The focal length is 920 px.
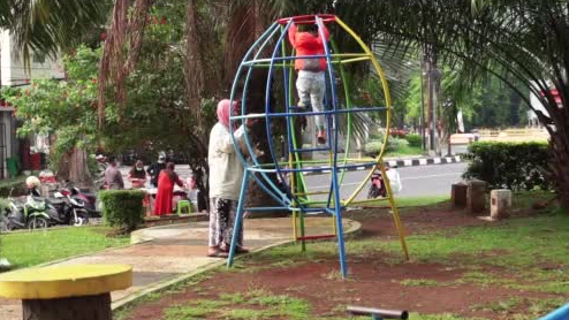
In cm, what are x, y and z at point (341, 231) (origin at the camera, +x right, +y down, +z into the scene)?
(48, 60, 775)

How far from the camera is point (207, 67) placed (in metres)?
11.9

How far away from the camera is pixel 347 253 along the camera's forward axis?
9.42 metres

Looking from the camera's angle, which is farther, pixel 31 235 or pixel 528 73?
pixel 31 235

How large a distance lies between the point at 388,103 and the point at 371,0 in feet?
15.9

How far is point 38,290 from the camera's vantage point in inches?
141

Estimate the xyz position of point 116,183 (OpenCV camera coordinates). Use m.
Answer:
(-3.73, 0.53, 20.53)

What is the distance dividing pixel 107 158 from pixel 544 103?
22.9m

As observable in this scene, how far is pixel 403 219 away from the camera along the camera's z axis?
13997mm

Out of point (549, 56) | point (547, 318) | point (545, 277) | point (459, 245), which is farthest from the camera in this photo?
point (549, 56)

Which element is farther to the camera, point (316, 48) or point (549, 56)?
point (549, 56)

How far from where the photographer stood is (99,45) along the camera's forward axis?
18551 millimetres

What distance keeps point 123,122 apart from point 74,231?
2172mm

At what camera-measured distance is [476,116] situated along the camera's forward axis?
248ft

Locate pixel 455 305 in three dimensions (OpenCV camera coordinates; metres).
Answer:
(1.20, 1.03, 6.50)

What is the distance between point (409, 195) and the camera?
23452 mm

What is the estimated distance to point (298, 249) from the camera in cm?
983

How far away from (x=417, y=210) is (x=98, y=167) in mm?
19173

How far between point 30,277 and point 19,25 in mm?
8270

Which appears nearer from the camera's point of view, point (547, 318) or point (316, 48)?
point (547, 318)

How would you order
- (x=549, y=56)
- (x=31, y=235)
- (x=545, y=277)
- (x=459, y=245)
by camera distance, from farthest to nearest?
(x=31, y=235) > (x=549, y=56) > (x=459, y=245) > (x=545, y=277)

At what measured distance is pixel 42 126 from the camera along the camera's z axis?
17.7 meters

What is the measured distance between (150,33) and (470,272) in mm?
9603
